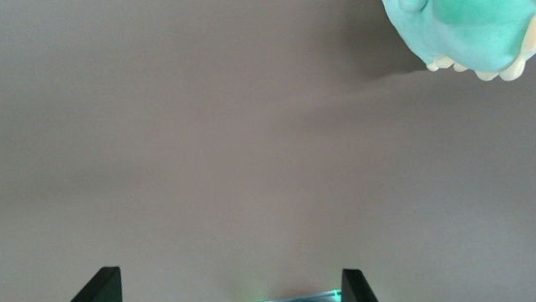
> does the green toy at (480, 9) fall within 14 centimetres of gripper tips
No.
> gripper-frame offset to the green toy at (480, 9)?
19.2 centimetres to the right, 15.1 centimetres up, 15.5 centimetres forward.
